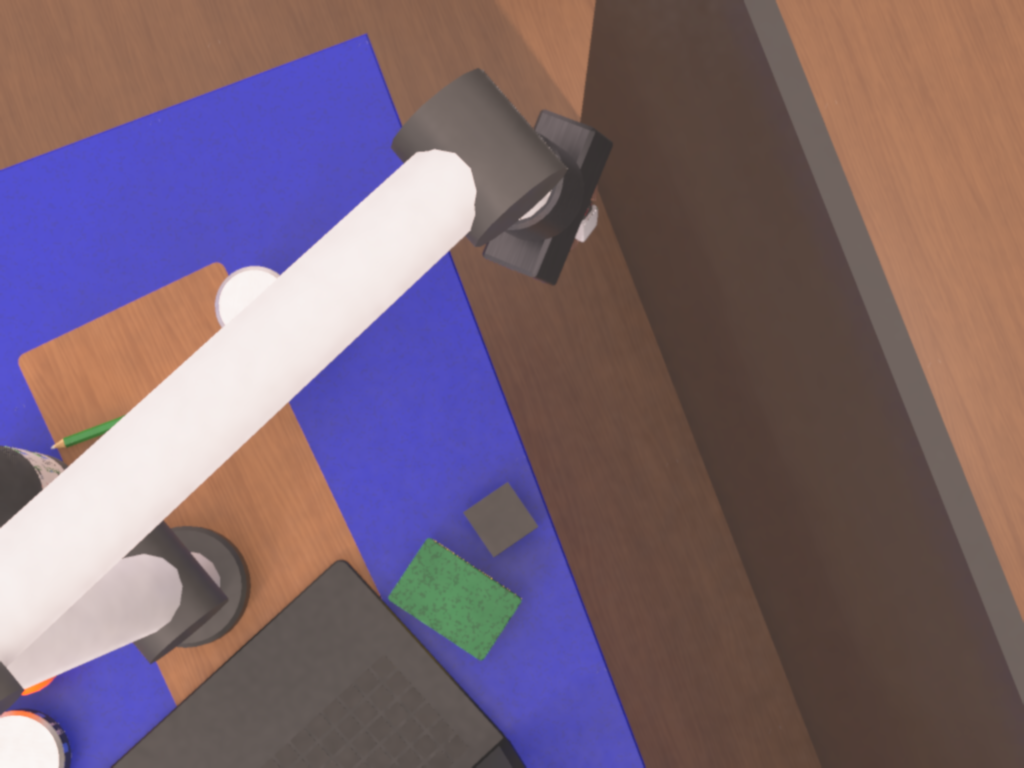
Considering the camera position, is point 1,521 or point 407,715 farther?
point 407,715

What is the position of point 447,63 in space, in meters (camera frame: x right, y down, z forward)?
(-0.088, -0.439, 2.755)

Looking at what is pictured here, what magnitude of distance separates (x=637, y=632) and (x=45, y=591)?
1.612m

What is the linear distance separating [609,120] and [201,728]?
0.908m

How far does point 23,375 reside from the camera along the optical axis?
1.806m

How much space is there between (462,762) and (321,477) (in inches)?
11.04

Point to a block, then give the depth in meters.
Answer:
(500,519), 1.745 meters

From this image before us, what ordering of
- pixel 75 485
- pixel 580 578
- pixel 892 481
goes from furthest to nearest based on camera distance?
pixel 580 578
pixel 892 481
pixel 75 485

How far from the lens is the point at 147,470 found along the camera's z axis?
1183mm

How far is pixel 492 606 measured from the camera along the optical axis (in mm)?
1748

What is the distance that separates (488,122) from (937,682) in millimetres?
605

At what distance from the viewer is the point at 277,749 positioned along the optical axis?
1763 millimetres

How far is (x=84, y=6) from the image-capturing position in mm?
2765

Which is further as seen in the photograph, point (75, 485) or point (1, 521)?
point (1, 521)

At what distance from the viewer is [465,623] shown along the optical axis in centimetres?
174.7

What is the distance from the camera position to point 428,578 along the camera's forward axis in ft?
5.743

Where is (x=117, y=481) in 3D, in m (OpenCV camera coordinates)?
(-0.230, 0.057, 1.176)

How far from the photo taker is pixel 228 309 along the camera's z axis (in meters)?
1.685
